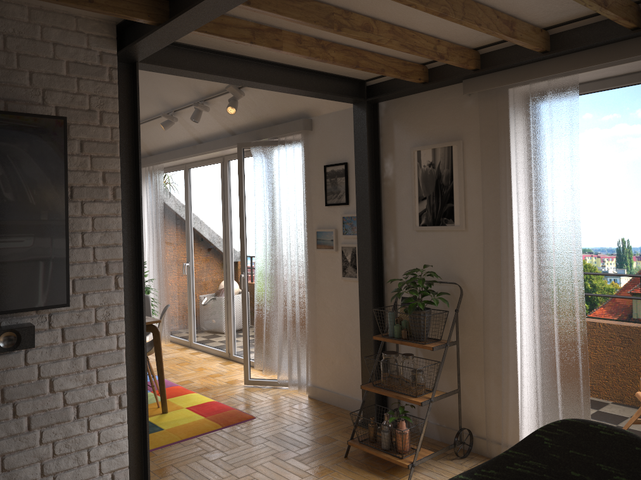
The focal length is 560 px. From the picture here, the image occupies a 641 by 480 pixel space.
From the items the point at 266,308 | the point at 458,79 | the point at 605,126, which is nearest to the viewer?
the point at 605,126

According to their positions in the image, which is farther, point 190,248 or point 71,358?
point 190,248

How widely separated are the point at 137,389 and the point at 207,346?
3.70 meters

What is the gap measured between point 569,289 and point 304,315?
2.32 m

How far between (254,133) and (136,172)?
238cm

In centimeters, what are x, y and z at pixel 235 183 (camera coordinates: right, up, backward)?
(-93, 61, -606)

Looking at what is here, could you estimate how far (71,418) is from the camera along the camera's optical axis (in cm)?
257

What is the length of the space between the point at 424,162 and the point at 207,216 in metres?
3.43

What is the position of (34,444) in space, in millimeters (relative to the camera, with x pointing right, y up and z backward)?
(-1239, -887, -2467)

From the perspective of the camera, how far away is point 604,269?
3.19m

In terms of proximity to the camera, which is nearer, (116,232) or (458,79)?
(116,232)

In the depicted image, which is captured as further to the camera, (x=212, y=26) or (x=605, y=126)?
(x=605, y=126)

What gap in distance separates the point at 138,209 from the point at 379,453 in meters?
2.00

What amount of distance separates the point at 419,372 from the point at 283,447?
3.57 ft

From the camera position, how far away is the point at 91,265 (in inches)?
103

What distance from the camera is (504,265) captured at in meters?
3.34

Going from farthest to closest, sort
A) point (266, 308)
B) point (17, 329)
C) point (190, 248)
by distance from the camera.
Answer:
1. point (190, 248)
2. point (266, 308)
3. point (17, 329)

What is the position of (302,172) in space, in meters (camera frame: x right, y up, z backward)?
(-0.15, 0.57, -4.73)

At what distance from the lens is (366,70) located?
3.26 meters

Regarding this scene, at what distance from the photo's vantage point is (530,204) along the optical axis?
324 centimetres

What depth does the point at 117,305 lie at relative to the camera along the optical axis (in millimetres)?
2700

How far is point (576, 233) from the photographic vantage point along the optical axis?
9.91 feet

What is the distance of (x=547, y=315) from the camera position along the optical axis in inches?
124
